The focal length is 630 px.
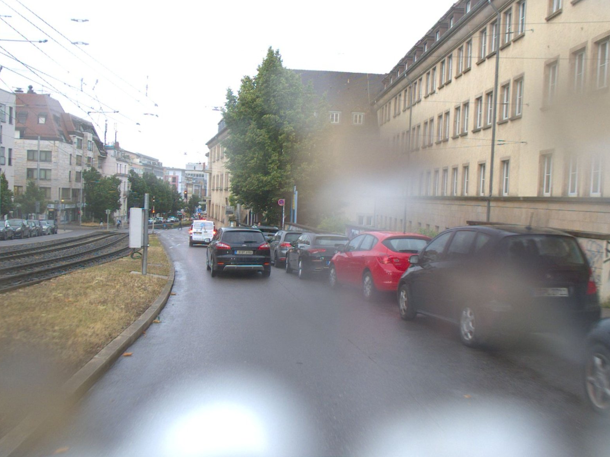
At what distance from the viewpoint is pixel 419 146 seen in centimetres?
5242

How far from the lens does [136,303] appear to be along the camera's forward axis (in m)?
11.0

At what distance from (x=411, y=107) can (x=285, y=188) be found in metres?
17.0

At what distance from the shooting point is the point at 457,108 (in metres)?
42.8

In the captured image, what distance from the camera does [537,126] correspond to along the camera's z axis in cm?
2931

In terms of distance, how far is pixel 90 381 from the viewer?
19.4 ft

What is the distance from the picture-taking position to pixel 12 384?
211 inches

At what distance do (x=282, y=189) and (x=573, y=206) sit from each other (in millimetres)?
23203

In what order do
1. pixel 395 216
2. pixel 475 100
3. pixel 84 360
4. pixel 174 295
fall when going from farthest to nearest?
pixel 395 216 > pixel 475 100 > pixel 174 295 > pixel 84 360

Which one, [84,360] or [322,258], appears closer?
[84,360]

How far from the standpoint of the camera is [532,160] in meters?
29.8

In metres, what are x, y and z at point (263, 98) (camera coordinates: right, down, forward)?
(-3.45, -10.31, 52.60)

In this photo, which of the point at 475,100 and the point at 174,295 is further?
the point at 475,100

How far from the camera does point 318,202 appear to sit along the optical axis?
159 ft

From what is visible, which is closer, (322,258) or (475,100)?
(322,258)

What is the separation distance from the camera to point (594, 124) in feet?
79.1

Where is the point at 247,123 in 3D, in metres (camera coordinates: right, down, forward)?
(-4.71, -8.28, 51.94)

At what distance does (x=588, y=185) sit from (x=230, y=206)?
48763mm

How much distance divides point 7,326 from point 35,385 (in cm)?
292

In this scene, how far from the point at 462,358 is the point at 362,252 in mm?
6816

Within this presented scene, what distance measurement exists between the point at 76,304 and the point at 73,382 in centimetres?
477

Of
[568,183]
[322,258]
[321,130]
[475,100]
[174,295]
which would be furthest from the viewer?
[321,130]

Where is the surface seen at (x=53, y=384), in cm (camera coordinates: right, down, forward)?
(-219, 130, 552)
